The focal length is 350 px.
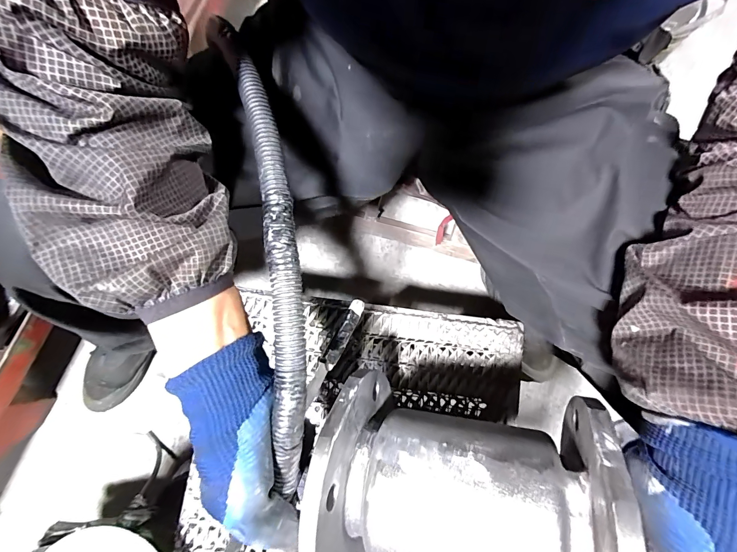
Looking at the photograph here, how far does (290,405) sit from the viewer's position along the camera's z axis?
0.217m

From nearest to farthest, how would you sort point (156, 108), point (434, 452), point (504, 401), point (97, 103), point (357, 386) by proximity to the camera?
point (97, 103) → point (156, 108) → point (434, 452) → point (357, 386) → point (504, 401)

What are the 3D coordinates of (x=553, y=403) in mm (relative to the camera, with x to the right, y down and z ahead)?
(337, 233, 633)

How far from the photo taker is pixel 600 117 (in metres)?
0.277

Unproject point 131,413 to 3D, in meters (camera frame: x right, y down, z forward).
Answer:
(-0.419, 0.243, 0.614)

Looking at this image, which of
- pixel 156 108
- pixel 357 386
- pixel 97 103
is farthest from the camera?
pixel 357 386

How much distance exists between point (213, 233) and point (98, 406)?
1.914ft

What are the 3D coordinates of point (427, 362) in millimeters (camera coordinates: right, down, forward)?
(76, 111, 446)

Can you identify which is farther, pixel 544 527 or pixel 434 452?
pixel 434 452

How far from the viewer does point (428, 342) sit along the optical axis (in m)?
0.451

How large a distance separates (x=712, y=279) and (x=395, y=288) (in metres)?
0.495

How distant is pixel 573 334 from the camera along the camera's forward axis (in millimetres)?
295

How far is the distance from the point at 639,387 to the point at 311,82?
0.346m

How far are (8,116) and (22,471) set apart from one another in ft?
2.364

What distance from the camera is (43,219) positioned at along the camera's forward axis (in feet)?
0.603

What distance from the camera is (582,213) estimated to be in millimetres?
281

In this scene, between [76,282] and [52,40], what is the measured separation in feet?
0.383

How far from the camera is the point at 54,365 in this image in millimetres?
609

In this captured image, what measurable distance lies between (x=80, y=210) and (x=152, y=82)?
0.085 metres

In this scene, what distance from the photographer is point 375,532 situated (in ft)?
0.810

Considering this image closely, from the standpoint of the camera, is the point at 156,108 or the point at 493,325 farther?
the point at 493,325

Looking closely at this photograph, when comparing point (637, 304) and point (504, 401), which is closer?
point (637, 304)

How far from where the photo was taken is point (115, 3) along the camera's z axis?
0.166 m
